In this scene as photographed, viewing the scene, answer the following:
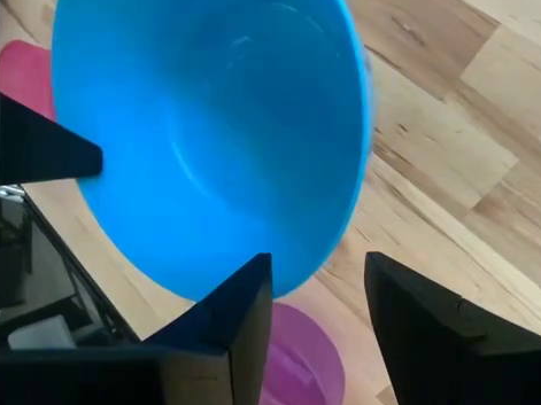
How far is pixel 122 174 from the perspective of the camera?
153 mm

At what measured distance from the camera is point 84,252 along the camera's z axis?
1.433 feet

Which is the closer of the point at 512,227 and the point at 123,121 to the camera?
the point at 123,121

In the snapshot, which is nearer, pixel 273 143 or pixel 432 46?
pixel 273 143

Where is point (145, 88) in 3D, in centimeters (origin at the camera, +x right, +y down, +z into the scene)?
(-4.9, -4.5, 15.0)

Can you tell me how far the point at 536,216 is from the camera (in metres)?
0.180

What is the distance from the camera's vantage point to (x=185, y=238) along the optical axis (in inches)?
5.89

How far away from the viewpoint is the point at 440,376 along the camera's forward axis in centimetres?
6.4

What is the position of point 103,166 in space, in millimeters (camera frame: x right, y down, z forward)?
(-65, -14, 149)

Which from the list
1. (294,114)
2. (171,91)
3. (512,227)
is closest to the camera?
(294,114)

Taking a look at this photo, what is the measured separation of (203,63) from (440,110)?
127 millimetres

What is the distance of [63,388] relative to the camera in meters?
0.037

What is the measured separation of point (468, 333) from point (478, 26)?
0.175 meters

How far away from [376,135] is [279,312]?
0.151 metres

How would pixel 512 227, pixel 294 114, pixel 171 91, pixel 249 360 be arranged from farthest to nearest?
pixel 512 227
pixel 171 91
pixel 294 114
pixel 249 360

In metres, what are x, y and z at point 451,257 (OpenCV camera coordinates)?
(0.103, 0.031, 0.208)

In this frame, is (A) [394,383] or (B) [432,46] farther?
(B) [432,46]

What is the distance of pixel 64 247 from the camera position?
461 millimetres

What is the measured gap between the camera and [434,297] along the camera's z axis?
0.074 meters

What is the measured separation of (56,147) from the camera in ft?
0.444

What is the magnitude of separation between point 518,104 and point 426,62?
50 millimetres

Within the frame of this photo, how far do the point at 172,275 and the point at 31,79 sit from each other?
364 millimetres

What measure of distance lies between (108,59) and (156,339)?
11.5 cm
